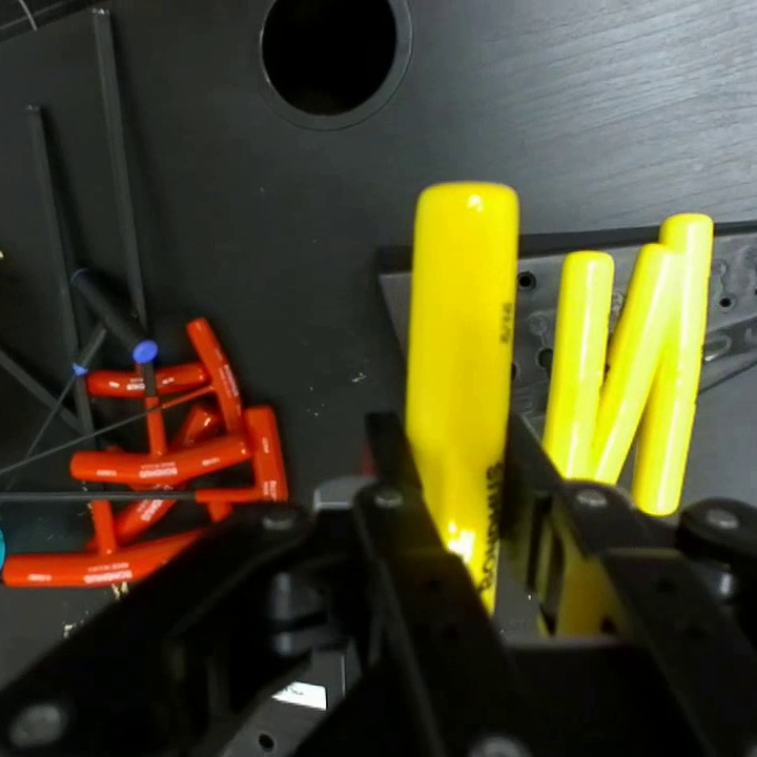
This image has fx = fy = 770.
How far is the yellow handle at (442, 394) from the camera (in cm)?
15.1
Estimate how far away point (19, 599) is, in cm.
51.1
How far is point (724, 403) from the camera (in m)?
0.39
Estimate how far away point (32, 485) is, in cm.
48.6
